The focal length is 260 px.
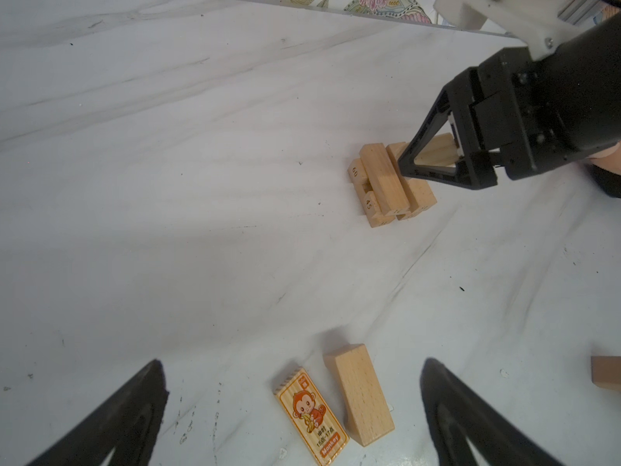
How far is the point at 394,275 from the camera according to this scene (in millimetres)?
287

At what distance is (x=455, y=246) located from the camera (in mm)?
325

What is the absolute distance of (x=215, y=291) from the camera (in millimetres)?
230

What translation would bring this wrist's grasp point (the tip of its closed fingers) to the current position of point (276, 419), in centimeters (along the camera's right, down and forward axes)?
(-2.1, 9.0, 11.5)

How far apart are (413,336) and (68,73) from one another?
0.448m

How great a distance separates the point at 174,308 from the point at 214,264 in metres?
0.047

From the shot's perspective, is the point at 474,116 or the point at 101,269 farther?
the point at 101,269

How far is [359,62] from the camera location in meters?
0.405

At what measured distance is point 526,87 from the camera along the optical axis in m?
0.146

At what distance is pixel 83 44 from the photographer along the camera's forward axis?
0.282 m

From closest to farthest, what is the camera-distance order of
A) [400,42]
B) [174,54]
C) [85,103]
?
1. [85,103]
2. [174,54]
3. [400,42]

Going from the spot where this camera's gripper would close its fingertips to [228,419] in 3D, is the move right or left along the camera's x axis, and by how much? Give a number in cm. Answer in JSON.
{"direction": "left", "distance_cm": 5.7}

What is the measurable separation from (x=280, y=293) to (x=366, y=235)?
0.115 metres

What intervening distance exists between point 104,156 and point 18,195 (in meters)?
0.073

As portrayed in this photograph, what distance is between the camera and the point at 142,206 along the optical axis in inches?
9.37

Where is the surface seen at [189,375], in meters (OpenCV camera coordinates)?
(-0.096, 0.105, 0.203)

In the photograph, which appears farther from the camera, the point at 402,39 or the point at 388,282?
the point at 402,39

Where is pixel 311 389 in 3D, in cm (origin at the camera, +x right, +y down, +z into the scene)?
(0.0, 11.6, 21.1)

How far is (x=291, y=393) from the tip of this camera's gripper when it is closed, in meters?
0.131

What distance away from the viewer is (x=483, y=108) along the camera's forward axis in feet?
0.505

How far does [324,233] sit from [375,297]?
0.081 metres

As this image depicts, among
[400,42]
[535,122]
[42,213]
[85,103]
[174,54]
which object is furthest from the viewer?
[400,42]

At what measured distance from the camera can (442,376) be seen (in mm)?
87

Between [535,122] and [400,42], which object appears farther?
[400,42]

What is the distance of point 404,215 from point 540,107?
0.540 ft

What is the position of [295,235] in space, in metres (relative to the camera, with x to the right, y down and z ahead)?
(-0.017, 0.002, 0.271)

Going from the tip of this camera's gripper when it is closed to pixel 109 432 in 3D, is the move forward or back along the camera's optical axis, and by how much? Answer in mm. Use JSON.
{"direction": "back", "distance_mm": 30}
